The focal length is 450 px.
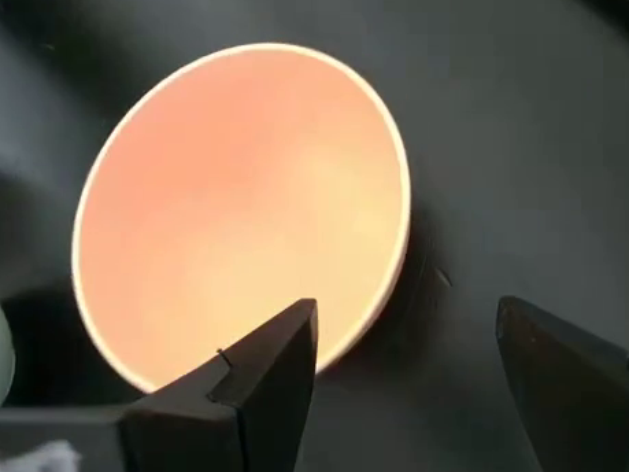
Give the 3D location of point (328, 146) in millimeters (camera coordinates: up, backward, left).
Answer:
(45, -224, -8)

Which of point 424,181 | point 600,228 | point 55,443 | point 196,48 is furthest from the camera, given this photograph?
point 196,48

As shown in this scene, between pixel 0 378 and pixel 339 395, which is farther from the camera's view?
pixel 0 378

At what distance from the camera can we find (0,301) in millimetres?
325

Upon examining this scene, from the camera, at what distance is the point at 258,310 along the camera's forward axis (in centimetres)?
23.7

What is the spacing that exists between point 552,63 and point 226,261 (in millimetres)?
206

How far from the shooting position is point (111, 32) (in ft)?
1.175

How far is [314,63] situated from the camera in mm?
190

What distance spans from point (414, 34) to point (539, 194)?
123 millimetres

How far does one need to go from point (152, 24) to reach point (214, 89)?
0.172 m

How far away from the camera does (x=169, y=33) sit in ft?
1.098

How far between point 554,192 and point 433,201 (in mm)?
60

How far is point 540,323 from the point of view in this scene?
83 millimetres

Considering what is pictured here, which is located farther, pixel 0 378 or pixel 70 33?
pixel 70 33

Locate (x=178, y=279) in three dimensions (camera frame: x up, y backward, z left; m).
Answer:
(-0.021, -0.227, 0.066)

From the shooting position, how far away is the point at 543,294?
19.9 centimetres

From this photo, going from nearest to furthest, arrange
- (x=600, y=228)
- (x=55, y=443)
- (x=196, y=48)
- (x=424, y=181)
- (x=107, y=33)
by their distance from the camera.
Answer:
(x=55, y=443) → (x=600, y=228) → (x=424, y=181) → (x=196, y=48) → (x=107, y=33)

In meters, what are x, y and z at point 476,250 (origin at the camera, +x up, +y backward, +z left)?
(-0.007, -0.216, -0.082)

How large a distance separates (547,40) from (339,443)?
240 millimetres

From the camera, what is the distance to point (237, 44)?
0.308m

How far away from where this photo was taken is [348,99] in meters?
0.186

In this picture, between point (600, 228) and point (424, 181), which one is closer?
point (600, 228)

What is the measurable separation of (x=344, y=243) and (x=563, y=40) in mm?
163
